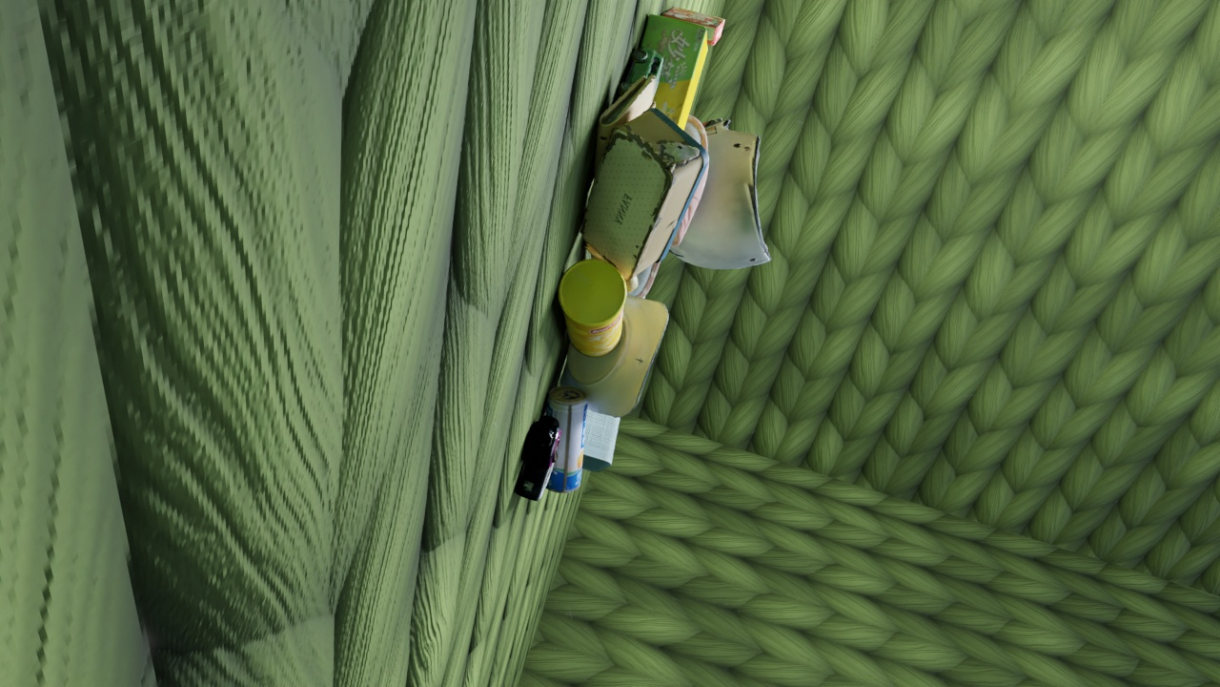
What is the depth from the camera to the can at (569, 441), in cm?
114.5
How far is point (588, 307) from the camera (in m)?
0.97
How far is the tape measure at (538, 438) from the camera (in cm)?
105.3
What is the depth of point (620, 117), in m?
0.88
